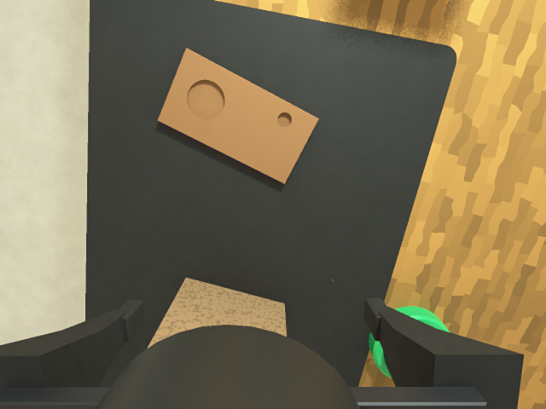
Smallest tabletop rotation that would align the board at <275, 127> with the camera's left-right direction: 27°
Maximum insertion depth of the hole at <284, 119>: 4mm
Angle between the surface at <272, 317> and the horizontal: 90°
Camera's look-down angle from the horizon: 75°
